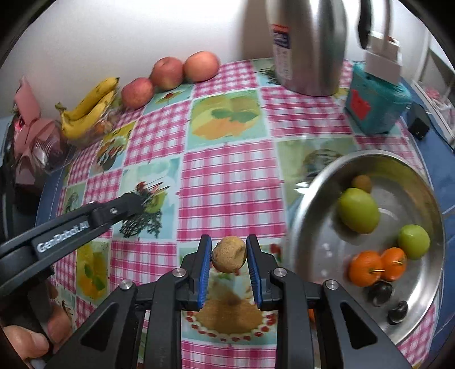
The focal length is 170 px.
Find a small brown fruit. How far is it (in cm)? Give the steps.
Position in the image: (229, 251)
Edge pixels: (216, 245), (243, 264)
Span in pixels = √((243 − 216)² + (264 − 245)²) = 33 px
Actual span ≈ 2.2 cm
Depth = focal length × actual span ÷ span in pixels = 170 × 2.2 ÷ 33 = 11.3 cm
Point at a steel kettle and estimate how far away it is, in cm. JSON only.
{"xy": [296, 53], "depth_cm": 17.2}
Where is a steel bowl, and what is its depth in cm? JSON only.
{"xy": [321, 249], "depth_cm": 15.3}
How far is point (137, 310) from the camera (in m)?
0.061
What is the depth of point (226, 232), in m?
0.186
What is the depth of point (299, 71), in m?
0.199
